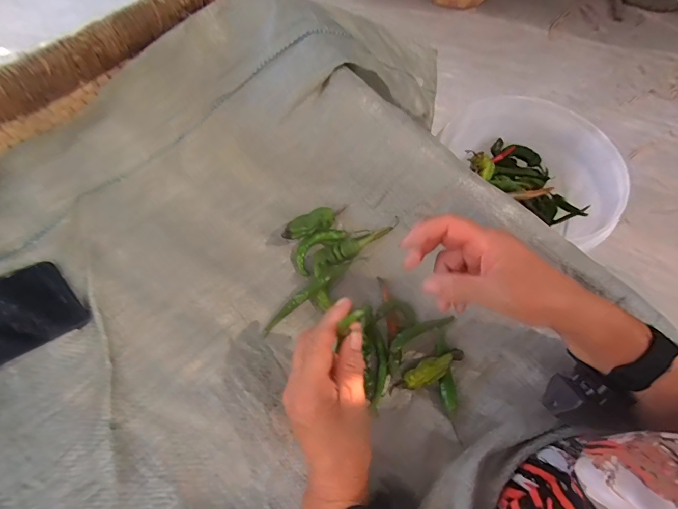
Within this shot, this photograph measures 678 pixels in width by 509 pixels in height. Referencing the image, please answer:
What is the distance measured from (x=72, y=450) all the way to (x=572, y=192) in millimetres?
719

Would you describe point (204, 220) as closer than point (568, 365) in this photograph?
No

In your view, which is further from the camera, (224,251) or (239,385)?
(224,251)

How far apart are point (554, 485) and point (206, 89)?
1.692 feet

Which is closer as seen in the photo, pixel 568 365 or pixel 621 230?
pixel 568 365

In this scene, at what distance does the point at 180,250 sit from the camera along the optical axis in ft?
1.350

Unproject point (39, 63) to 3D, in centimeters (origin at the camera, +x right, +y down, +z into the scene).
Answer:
(-27.5, -17.6, 34.6)

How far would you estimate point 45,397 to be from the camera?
1.127ft

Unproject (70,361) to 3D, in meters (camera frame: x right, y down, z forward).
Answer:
(-0.258, 0.102, 0.362)

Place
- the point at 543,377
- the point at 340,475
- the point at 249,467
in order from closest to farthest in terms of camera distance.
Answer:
the point at 340,475 < the point at 249,467 < the point at 543,377

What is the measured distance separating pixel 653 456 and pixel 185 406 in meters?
0.366

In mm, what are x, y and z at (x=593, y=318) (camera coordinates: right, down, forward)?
(198, 50, 293)

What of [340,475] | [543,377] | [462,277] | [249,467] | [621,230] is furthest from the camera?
[621,230]

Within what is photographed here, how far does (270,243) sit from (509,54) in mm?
1413

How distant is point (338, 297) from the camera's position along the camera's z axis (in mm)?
426

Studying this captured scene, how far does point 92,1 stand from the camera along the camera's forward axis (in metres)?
1.491

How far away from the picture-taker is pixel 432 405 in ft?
1.216

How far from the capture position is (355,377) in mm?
289

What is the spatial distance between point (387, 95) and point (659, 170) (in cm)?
117.9

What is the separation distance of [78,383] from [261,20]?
16.58 inches

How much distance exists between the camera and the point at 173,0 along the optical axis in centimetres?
40.6

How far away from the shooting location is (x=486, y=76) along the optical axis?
1.331 metres

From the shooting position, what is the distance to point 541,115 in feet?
1.845
